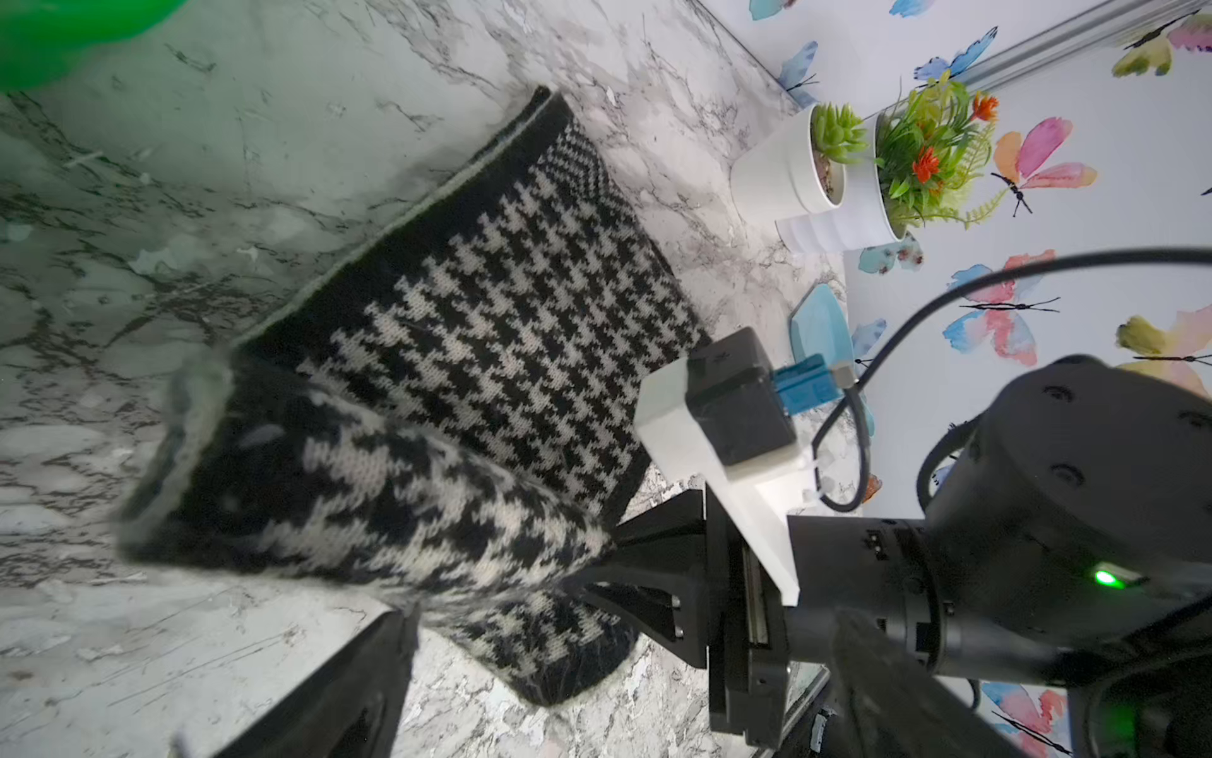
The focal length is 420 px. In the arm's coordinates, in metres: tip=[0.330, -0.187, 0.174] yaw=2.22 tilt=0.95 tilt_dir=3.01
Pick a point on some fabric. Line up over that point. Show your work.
Fabric: pixel (464, 311)
Going straight down, the gripper lands at: (384, 534)
Gap right in the picture ≈ 0.027 m
Gap up in the picture ≈ 0.106 m
Picture right, in the arm's axes = (cos(yaw), sin(yaw)) = (cos(2.22), sin(2.22)) = (-0.605, 0.797)
Picture up, in the arm's axes = (-sin(yaw), cos(yaw)) = (-0.797, -0.605)
Move = gap right × picture right + gap up × picture up = 0.027 × (-0.605, 0.797) + 0.106 × (-0.797, -0.605) = (-0.101, -0.043) m
New position = tip + move = (0.330, -0.187) + (-0.101, -0.043) = (0.229, -0.230) m
Length of the move = √((-0.101)² + (-0.043)²) = 0.110 m
Lined up before the move (within 0.02 m)? 0.110 ≥ 0.02, so no
